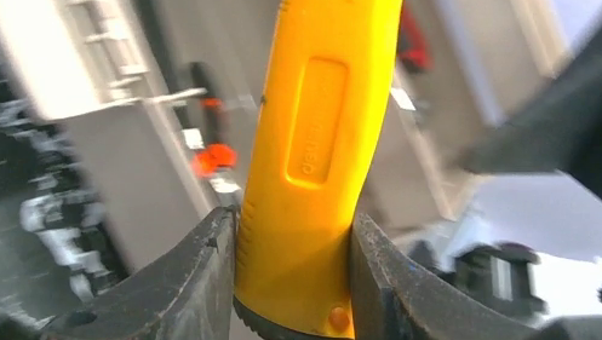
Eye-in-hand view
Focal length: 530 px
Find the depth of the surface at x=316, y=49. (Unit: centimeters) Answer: 11 cm.
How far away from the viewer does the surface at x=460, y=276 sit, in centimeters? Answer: 51 cm.
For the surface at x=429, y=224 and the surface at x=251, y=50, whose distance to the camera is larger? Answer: The surface at x=251, y=50.
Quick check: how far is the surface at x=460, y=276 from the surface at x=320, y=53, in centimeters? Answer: 45 cm.
